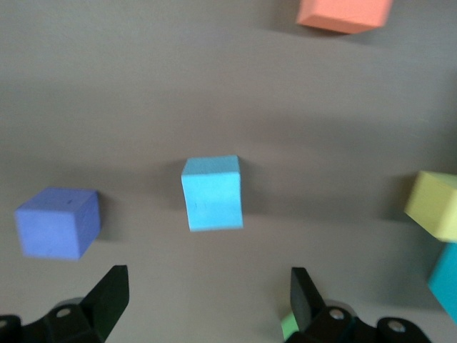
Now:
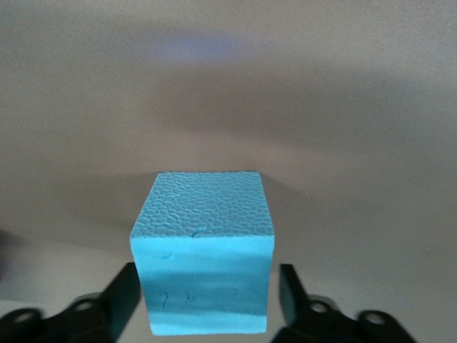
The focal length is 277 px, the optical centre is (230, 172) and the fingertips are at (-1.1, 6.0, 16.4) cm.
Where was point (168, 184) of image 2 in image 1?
[193, 161]
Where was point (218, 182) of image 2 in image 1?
[216, 159]
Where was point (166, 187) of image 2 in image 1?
[192, 162]
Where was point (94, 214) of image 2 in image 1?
[155, 182]
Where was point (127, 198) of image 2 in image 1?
[172, 172]
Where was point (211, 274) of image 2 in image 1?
[215, 193]
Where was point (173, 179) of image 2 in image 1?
[195, 159]
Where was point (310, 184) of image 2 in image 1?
[264, 160]
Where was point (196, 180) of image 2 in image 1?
[206, 159]
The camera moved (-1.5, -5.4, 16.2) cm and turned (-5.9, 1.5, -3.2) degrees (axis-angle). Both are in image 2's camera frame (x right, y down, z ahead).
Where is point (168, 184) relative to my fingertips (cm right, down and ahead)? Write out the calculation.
Same point in image 1: (193, 161)
Lens distortion: small
Without the rotation = (193, 161) rotated by (5.9, -1.5, 3.2) degrees = (187, 130)
Parallax in y = 130 − 184 = -54 px
Pixels from centre = 130 − 172 = -42 px
Depth = (focal length × move down − pixels from centre × move ahead) ÷ parallax = (277 × (-5.4) − (-42) × 16.2) ÷ (-54) = (-1495.8 − (-680.4)) ÷ (-54) = -815.4 ÷ (-54) = 15.1 cm
Right of the camera = (x − centre x) × depth ÷ focal length = (168 − 230) × 15.1 ÷ 277 = -3.4 cm
Down from the camera = (y − centre y) × depth ÷ focal length = (184 − 172) × 15.1 ÷ 277 = 0.7 cm
From the fingertips = (right, down, depth) − fingertips = (-3.4, 0.7, 15.1) − (-1.1, 6.0, 16.4) = (-2.3, -5.3, -1.3) cm
Between the fingers? no
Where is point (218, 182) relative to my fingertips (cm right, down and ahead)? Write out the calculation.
Same point in image 1: (216, 159)
Lens distortion: small
Without the rotation = (216, 159) rotated by (5.9, -1.5, 3.2) degrees = (210, 129)
Parallax in y = 129 − 182 = -53 px
Pixels from centre = 129 − 172 = -43 px
Depth = (focal length × move down − pixels from centre × move ahead) ÷ parallax = (277 × (-5.4) − (-43) × 16.2) ÷ (-53) = (-1495.8 − (-696.6)) ÷ (-53) = -799.2 ÷ (-53) = 15.1 cm
Right of the camera = (x − centre x) × depth ÷ focal length = (218 − 230) × 15.1 ÷ 277 = -0.7 cm
Down from the camera = (y − centre y) × depth ÷ focal length = (182 − 172) × 15.1 ÷ 277 = 0.5 cm
From the fingertips = (right, down, depth) − fingertips = (-0.7, 0.5, 15.1) − (-1.1, 6.0, 16.4) = (0.4, -5.5, -1.3) cm
Between the fingers? no
